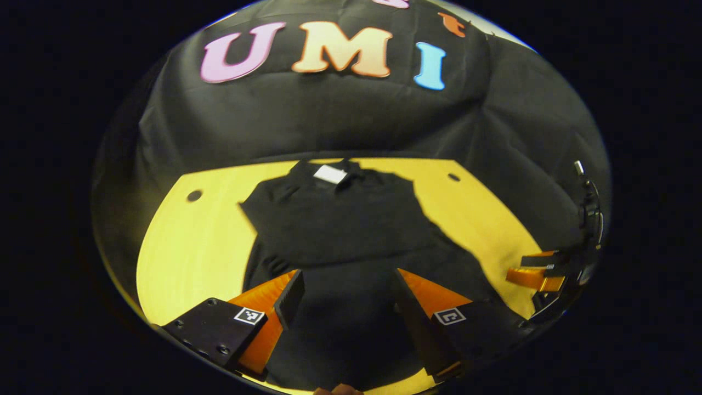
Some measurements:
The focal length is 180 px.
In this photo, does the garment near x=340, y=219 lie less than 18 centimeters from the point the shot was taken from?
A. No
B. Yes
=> A.
